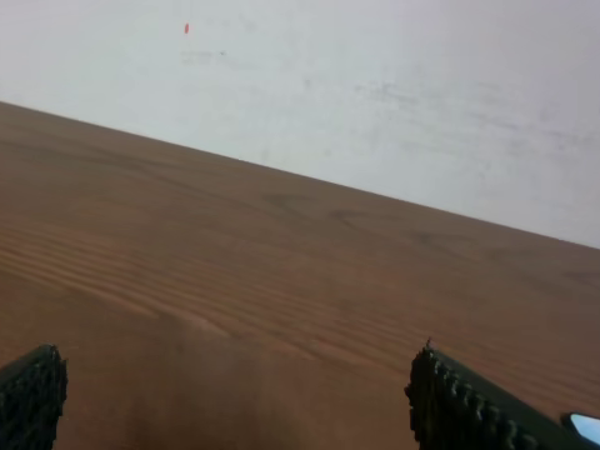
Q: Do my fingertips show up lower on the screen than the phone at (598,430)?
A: no
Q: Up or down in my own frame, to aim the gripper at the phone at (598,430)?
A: down
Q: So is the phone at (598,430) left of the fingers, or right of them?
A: right
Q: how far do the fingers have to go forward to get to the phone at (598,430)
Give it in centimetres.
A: about 13.3 centimetres
